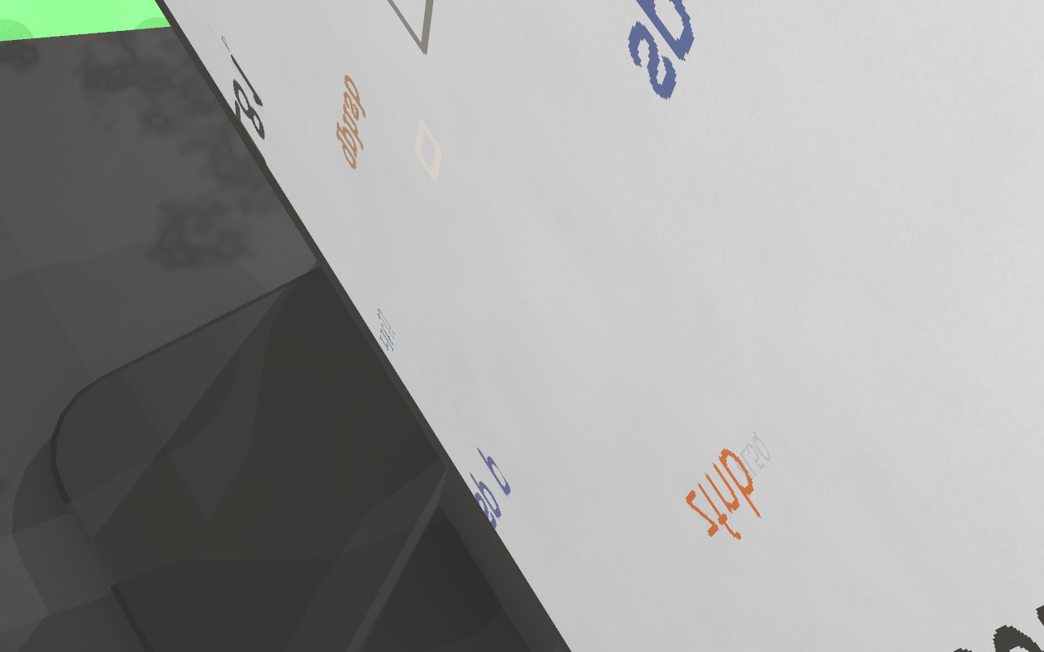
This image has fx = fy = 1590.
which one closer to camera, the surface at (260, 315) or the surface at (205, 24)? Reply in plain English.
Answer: The surface at (205, 24) is closest.
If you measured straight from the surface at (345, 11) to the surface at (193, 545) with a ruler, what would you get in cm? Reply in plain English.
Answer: About 20.9 cm, straight-line.
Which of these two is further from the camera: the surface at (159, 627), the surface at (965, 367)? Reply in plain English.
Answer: My answer is the surface at (159, 627).
